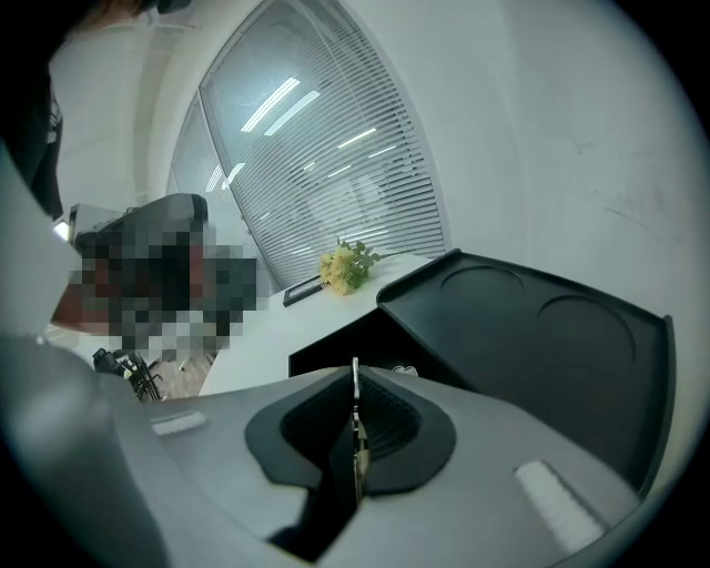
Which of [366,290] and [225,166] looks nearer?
[366,290]

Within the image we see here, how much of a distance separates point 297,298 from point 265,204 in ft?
2.326

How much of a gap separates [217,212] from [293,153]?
907 millimetres

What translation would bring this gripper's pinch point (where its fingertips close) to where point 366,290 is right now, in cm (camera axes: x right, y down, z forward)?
(3.3, -3.2, 29.2)

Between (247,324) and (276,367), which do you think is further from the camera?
(247,324)

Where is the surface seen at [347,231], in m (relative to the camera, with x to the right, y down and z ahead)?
(-0.037, -0.237, 0.773)

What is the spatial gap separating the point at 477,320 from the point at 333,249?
2.610ft

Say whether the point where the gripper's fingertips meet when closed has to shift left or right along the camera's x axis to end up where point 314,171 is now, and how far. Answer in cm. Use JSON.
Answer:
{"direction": "left", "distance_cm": 17.7}

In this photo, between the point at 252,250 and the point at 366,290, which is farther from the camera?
the point at 252,250

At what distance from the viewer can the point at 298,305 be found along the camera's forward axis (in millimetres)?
453

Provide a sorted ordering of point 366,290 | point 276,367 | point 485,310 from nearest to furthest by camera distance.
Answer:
1. point 485,310
2. point 276,367
3. point 366,290

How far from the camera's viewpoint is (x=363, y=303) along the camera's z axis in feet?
1.148

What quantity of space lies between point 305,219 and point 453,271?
0.796 m

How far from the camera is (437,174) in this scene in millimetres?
498

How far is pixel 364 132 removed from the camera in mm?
508

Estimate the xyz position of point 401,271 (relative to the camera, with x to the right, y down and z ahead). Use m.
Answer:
(0.117, -0.026, 0.424)

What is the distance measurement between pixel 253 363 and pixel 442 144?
80.5cm

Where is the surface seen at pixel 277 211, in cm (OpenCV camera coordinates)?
(-43.5, -39.3, 85.0)

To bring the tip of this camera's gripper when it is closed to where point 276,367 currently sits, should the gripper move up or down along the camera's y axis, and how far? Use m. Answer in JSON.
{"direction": "down", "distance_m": 0.096}

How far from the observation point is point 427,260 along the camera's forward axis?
43.6 cm

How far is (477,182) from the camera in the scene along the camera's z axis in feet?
1.459

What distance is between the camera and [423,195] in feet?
1.859

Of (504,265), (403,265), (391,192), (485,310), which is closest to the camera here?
(485,310)

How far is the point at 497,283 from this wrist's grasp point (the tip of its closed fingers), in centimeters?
16.7

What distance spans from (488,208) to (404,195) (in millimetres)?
313

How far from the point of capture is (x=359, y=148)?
54.8 cm

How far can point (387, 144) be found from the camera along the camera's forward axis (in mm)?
508
